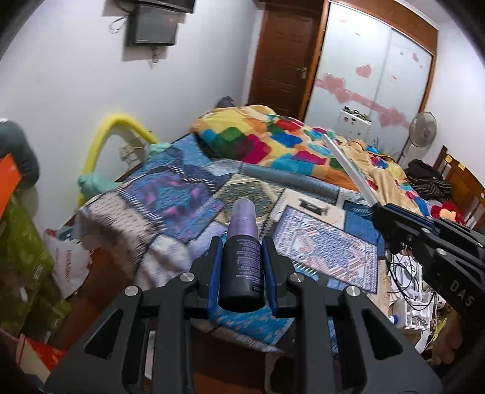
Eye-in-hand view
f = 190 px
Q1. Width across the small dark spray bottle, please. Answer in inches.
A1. 0.9

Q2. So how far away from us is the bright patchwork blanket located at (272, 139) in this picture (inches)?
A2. 32.6

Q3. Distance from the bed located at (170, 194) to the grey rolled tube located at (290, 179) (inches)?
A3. 16.5

